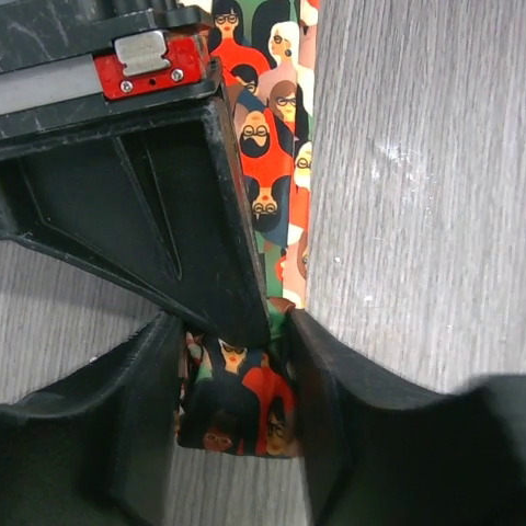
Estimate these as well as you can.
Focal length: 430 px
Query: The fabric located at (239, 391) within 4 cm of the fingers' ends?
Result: Yep.
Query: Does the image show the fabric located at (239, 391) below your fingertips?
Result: Yep.
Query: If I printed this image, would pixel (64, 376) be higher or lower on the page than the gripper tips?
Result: Lower.
